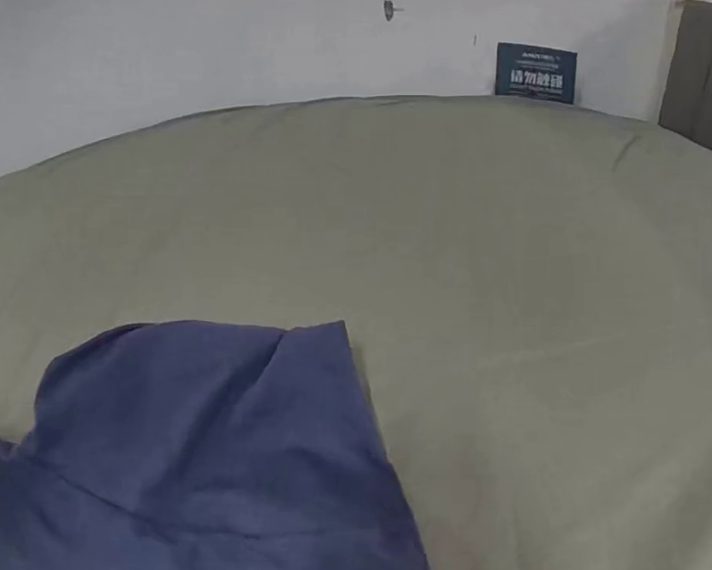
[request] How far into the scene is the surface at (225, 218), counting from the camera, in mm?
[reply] ~411 millimeters.
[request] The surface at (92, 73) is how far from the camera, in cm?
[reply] ~85.2 centimeters.
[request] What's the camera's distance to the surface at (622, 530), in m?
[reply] ~0.149 meters.
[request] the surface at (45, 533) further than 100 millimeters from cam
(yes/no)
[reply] Yes.
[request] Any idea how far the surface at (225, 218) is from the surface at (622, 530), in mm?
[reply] ~395 millimeters.
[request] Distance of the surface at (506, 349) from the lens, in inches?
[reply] ~9.6 inches.
